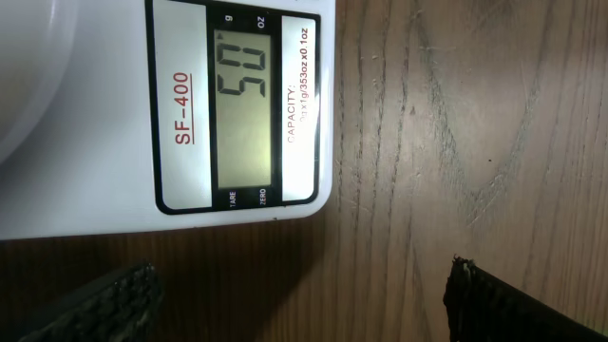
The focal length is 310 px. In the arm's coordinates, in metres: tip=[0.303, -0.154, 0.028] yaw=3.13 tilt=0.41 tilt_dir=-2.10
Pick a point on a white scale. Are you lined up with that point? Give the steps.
White scale: pixel (178, 96)
Going straight down, the gripper lands at: (284, 239)
Gap right in the picture ≈ -0.037 m
Gap up in the picture ≈ 0.056 m
Picture right, in the arm's axes = (cos(yaw), sin(yaw)) = (cos(3.13), sin(3.13)) = (-1.000, 0.012)
Picture up, in the arm's axes = (-sin(yaw), cos(yaw)) = (-0.012, -1.000)
Move = gap right * picture right + gap up * picture up = -0.037 * (-1.000, 0.012) + 0.056 * (-0.012, -1.000) = (0.036, -0.056) m
Goal = tip + move = (0.303, -0.154) + (0.036, -0.056) = (0.339, -0.210) m
Distance to move = sqrt(0.036^2 + (-0.056)^2) = 0.067 m
Lined up (within 0.02 m)? 0.067 >= 0.02, so no
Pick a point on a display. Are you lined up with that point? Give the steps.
Display: pixel (243, 93)
Going straight down, the gripper lands at: (284, 239)
Gap right in the picture ≈ -0.017 m
Gap up in the picture ≈ 0.058 m
Picture right, in the arm's axes = (cos(yaw), sin(yaw)) = (cos(3.13), sin(3.13)) = (-1.000, 0.012)
Picture up, in the arm's axes = (-sin(yaw), cos(yaw)) = (-0.012, -1.000)
Move = gap right * picture right + gap up * picture up = -0.017 * (-1.000, 0.012) + 0.058 * (-0.012, -1.000) = (0.016, -0.058) m
Goal = tip + move = (0.303, -0.154) + (0.016, -0.058) = (0.319, -0.212) m
Distance to move = sqrt(0.016^2 + (-0.058)^2) = 0.060 m
Lined up (within 0.02 m)? 0.060 >= 0.02, so no
